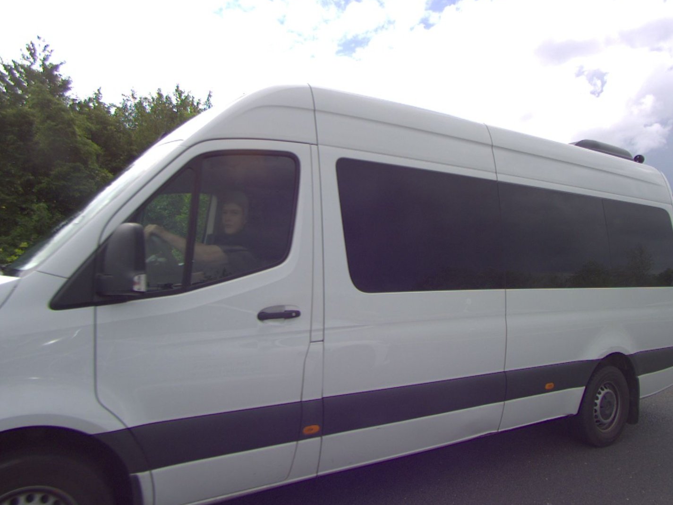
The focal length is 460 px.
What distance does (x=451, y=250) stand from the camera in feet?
10.3

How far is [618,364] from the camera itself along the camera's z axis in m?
4.15

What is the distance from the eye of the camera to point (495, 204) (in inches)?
130

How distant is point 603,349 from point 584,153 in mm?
1669

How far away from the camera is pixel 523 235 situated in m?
3.62

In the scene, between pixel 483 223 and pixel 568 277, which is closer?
pixel 483 223

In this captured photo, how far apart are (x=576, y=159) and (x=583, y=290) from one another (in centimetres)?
110

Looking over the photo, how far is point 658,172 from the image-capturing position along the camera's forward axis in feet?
15.8

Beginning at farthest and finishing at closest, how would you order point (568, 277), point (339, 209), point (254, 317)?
1. point (568, 277)
2. point (339, 209)
3. point (254, 317)

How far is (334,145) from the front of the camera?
3.64 metres

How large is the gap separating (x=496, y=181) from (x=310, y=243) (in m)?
1.58

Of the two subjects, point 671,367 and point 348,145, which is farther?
point 671,367

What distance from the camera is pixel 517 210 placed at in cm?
351

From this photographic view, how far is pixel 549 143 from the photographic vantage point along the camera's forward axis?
3.94m

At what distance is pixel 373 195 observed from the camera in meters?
2.87

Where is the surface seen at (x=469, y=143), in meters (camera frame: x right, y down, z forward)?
(0.97, -0.76, 3.40)

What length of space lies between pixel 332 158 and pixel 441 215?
2.89 feet

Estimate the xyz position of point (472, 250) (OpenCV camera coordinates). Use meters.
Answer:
(0.95, -0.01, 3.25)

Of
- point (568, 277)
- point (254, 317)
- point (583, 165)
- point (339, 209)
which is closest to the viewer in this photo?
point (254, 317)

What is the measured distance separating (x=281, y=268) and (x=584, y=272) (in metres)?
2.77

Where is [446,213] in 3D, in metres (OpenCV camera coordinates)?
(0.74, -0.25, 3.15)

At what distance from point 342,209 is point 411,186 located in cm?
50

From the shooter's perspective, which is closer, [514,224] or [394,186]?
[394,186]
